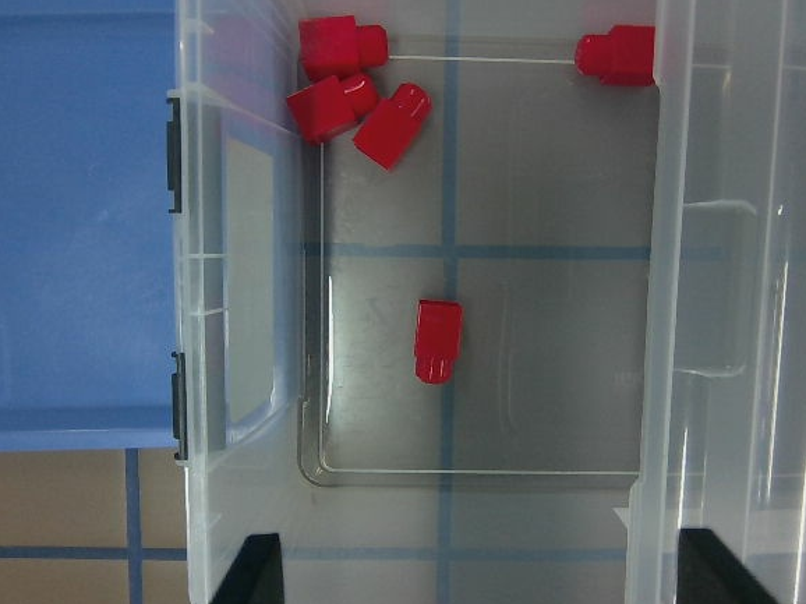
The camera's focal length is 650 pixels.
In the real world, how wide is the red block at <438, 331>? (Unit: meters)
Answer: About 0.030 m
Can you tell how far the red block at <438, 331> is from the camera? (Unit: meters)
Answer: About 0.443 m
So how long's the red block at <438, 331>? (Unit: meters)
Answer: About 0.057 m
